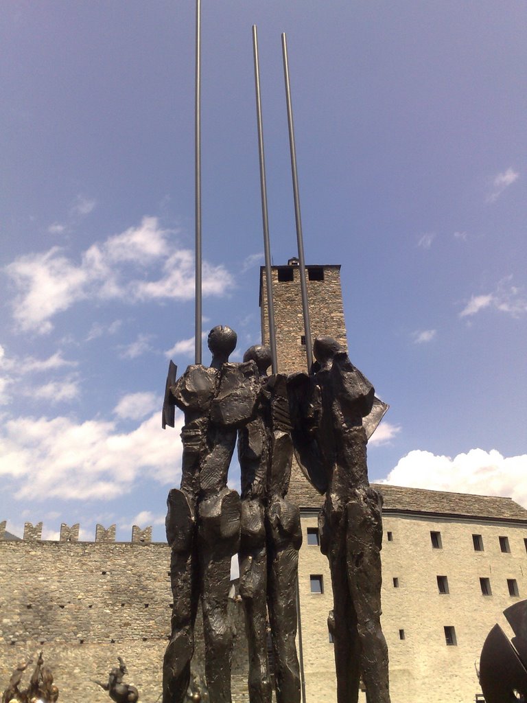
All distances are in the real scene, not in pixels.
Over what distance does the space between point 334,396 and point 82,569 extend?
26.2 m

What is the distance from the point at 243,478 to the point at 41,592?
25.7 metres

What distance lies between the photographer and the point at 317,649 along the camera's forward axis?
22828 mm

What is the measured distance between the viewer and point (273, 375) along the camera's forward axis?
6.38 metres

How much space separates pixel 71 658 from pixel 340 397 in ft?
84.1

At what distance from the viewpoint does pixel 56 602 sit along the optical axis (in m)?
27.6

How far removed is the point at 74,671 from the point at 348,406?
25514 mm

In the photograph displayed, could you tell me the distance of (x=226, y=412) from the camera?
5891 millimetres

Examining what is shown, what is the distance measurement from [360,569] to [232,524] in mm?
1187

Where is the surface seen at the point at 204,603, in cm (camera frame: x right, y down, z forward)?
(-51, 216, 527)

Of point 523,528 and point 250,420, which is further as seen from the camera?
point 523,528

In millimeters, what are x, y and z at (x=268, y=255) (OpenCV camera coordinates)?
(66, -1241, 7934)

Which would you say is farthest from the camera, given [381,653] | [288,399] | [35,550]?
[35,550]

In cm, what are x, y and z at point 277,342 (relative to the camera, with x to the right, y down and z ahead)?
(79, -48, 3484)

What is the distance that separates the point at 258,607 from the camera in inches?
213

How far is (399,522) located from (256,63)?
21.8 m

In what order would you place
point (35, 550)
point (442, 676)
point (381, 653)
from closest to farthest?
point (381, 653) → point (442, 676) → point (35, 550)

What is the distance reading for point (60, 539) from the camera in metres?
29.7

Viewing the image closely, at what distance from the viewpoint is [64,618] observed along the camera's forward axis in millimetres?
27344

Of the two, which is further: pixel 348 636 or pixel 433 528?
pixel 433 528

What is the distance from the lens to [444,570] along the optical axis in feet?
87.2

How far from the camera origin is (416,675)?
2370cm

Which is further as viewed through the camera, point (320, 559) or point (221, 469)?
point (320, 559)
